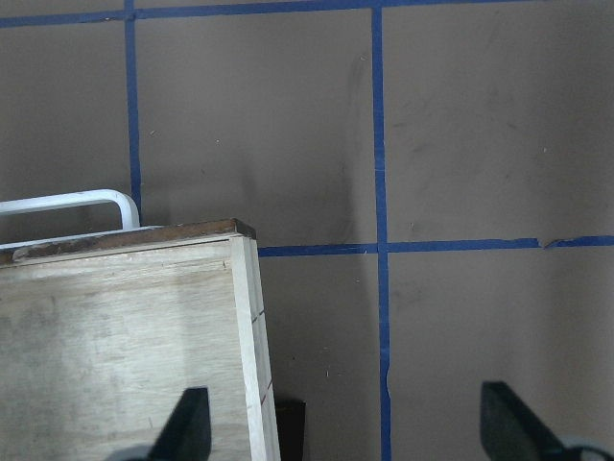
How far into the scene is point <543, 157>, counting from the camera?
roughly 437 mm
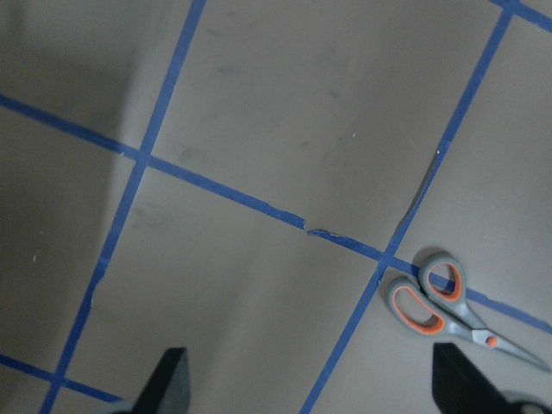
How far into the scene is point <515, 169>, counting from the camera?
roughly 361 mm
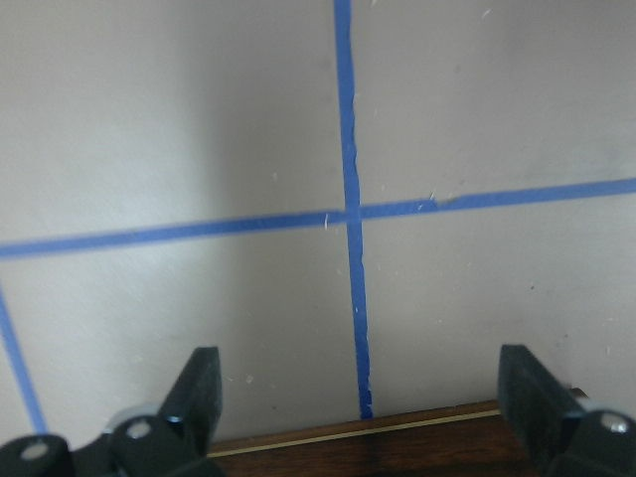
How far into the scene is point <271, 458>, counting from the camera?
roughly 331 mm
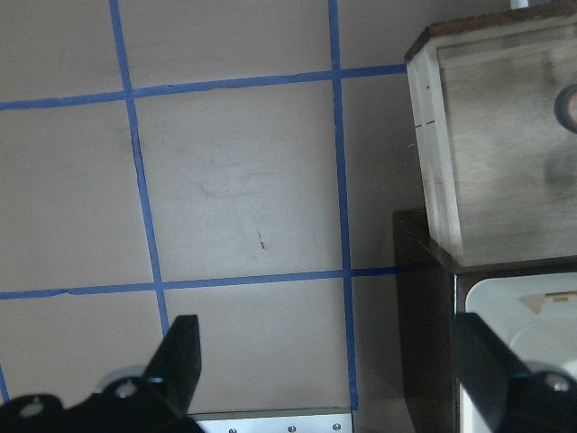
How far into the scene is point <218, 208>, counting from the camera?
roughly 514 mm
